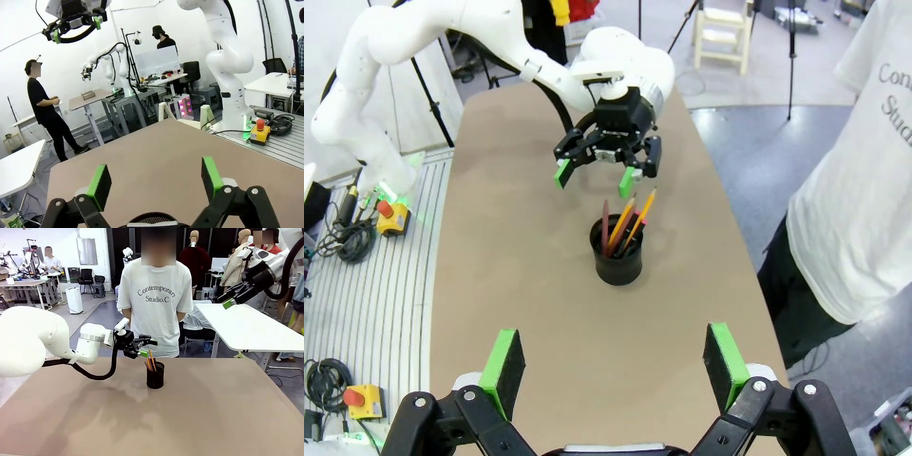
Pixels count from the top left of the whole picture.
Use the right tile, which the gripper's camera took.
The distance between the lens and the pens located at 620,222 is 53.3 cm.
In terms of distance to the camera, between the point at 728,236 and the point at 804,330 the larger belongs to the point at 804,330.
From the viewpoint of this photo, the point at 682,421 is 46.3 cm away.
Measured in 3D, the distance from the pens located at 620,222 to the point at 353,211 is 91.7 cm.
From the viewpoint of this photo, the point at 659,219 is 65.7 cm away.
